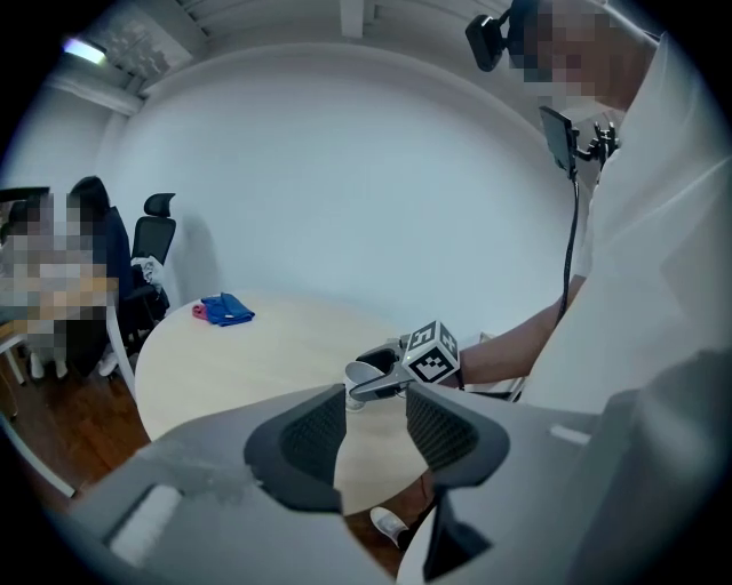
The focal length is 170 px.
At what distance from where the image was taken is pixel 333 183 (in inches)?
36.63

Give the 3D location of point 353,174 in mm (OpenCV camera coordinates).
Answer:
(-86, -719, 917)

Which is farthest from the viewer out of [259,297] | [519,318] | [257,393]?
[519,318]

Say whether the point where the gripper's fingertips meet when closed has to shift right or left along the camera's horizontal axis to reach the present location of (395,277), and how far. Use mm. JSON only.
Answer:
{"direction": "right", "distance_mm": 165}

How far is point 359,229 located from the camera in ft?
3.316

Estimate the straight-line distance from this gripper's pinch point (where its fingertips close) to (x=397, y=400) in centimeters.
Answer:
38.0

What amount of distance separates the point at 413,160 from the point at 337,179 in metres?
0.482

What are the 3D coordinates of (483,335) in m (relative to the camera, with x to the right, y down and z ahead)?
(0.943, 0.347, 1.245)

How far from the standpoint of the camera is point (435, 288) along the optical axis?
112.7 centimetres

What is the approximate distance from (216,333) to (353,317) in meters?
0.591

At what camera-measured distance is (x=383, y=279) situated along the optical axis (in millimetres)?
1101

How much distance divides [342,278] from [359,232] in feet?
1.008

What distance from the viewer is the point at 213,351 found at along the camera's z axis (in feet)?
1.181

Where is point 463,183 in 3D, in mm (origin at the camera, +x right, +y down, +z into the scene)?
(623, -720, 931)

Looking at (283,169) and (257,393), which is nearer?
(257,393)

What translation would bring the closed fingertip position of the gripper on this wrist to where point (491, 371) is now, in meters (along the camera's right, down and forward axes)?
(0.220, 0.093, 0.154)

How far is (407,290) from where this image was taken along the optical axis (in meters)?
1.126

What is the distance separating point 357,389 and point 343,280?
2.836 ft

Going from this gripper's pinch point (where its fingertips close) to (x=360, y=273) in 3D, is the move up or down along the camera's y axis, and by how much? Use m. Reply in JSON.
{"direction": "up", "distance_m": 0.178}

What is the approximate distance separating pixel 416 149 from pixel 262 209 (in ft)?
3.462

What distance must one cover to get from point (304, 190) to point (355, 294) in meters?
0.737

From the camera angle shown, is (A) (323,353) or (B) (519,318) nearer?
(A) (323,353)

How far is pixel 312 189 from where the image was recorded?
0.936 metres

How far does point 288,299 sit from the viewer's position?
0.831 meters

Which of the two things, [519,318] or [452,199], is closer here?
[452,199]

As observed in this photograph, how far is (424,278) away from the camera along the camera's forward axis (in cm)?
110.4

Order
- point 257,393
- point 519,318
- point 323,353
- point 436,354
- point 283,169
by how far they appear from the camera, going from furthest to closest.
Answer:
point 519,318 > point 283,169 > point 323,353 > point 257,393 > point 436,354
